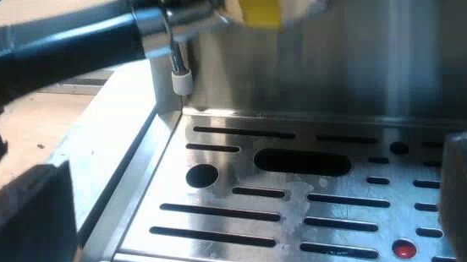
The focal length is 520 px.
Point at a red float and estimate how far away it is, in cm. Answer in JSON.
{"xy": [404, 248], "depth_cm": 24.5}
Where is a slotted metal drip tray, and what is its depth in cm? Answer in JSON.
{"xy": [248, 195], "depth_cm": 28.1}
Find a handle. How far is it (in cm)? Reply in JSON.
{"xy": [70, 47], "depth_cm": 19.4}
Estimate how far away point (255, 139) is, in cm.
31.9
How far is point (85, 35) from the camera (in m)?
0.196
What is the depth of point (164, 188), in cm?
29.2
